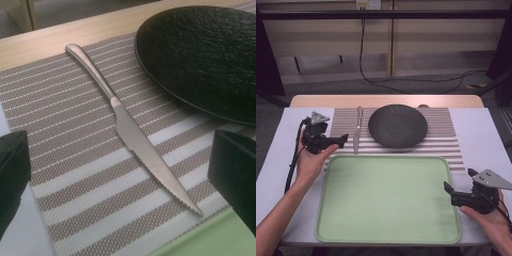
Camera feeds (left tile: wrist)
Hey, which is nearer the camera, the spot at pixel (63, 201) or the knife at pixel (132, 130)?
spot at pixel (63, 201)
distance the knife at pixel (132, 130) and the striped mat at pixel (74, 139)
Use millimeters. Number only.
53
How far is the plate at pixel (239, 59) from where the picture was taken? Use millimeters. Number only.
283
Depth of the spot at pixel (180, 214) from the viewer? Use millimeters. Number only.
174
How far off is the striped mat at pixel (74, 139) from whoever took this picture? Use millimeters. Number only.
201
